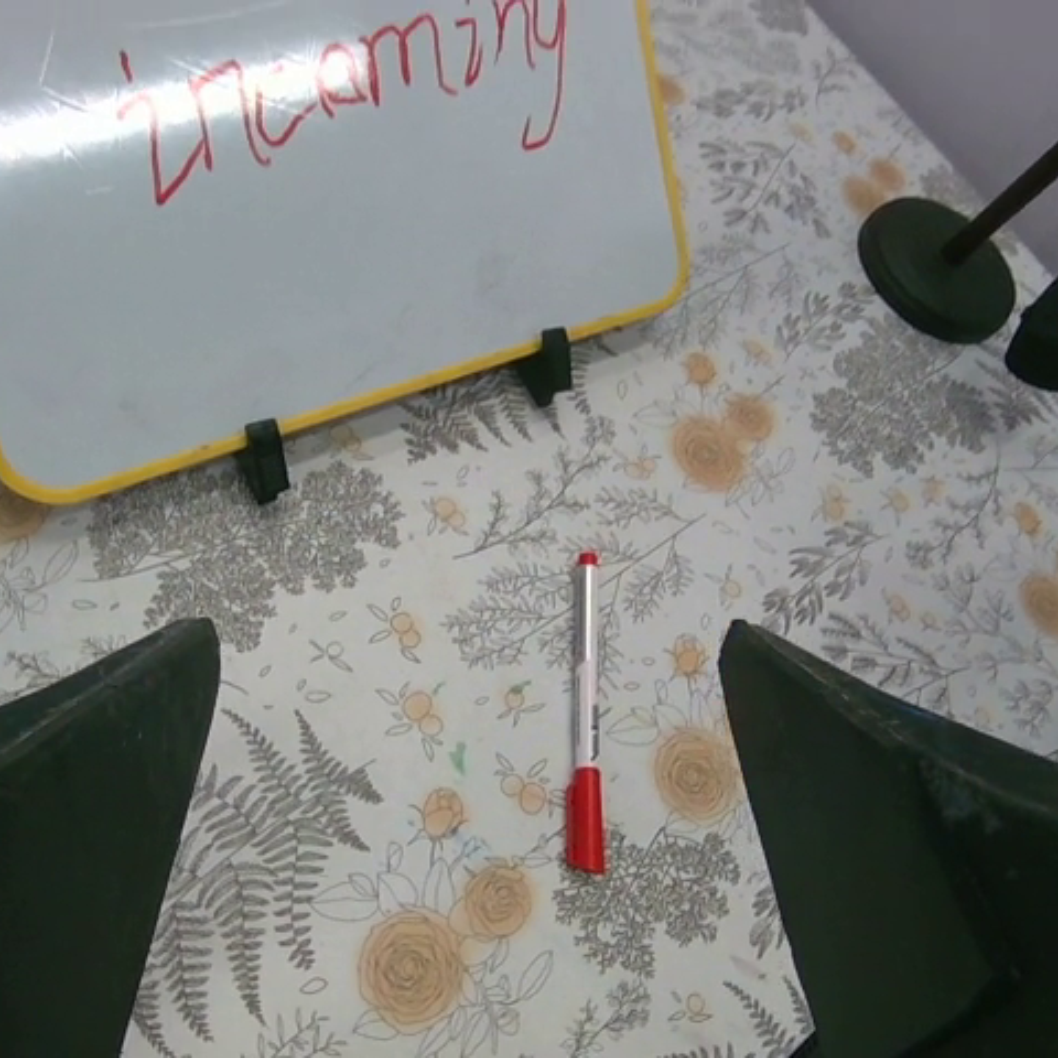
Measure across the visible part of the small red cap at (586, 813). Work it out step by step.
Physical size ≈ 4.1 cm
Edges: (586, 768), (586, 871)
Size in the image = 871 - 768 = 103 px
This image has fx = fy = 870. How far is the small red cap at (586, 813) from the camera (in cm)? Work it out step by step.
Distance = focal length × physical size / size in the image = 870 × 4.1 / 103 = 34.6 cm
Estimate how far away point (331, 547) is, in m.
0.380
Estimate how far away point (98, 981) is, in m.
0.106
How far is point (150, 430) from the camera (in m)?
0.341
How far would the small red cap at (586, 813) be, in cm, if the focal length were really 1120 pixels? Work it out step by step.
Distance = focal length × physical size / size in the image = 1120 × 4.1 / 103 = 44.6 cm
